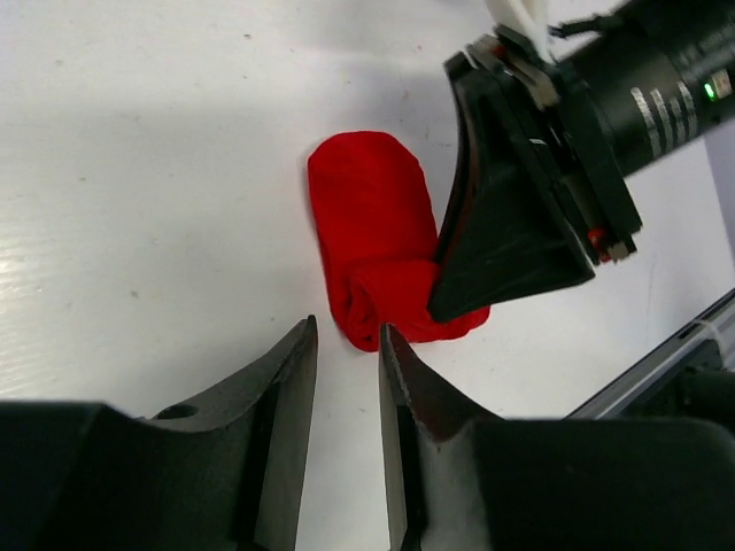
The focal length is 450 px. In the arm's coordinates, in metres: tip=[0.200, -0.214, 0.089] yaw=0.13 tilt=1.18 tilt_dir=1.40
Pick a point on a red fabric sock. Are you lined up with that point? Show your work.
Red fabric sock: pixel (371, 203)
Going straight down, the gripper lands at: (255, 341)
Gap right in the picture ≈ 0.051 m
Gap up in the picture ≈ 0.074 m
Picture right, in the arm's axes = (cos(yaw), sin(yaw)) = (cos(0.13), sin(0.13)) = (0.992, 0.130)
Picture up, in the arm's axes = (-sin(yaw), cos(yaw)) = (-0.130, 0.992)
Move = gap right × picture right + gap up × picture up = 0.051 × (0.992, 0.130) + 0.074 × (-0.130, 0.992) = (0.041, 0.080) m
Target = tip + move = (0.200, -0.214) + (0.041, 0.080) = (0.241, -0.134) m
Distance to move = √(0.041² + 0.080²) = 0.090 m
Lined up (within 0.02 m)? 0.090 ≥ 0.02, so no
